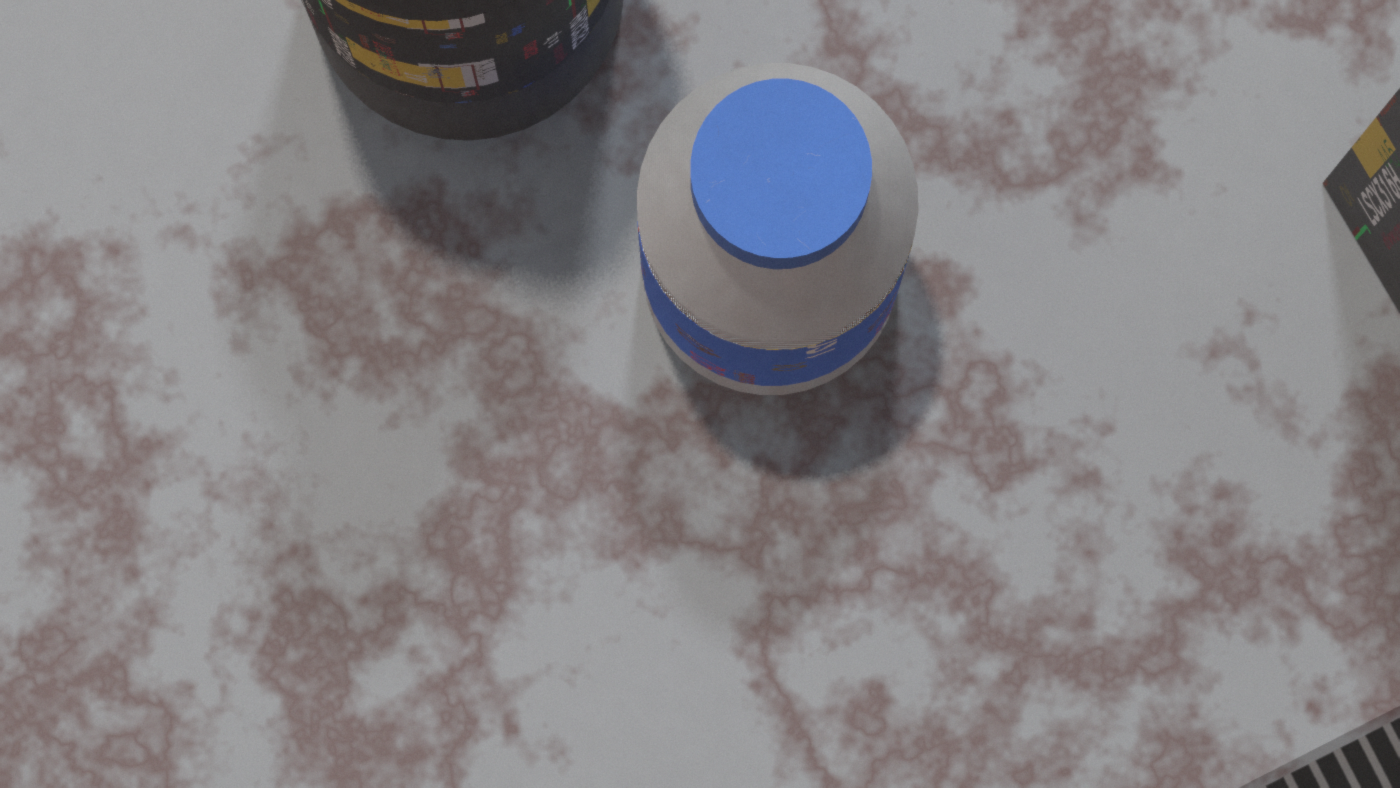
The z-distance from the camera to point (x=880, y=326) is 86.1 cm.
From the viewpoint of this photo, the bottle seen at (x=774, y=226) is 77.1 cm away.
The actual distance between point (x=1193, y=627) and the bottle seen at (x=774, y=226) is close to 15.0 cm.
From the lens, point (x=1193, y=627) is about 87.6 cm away.
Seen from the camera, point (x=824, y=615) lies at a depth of 87.7 cm.
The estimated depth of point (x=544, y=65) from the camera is 83.8 cm.
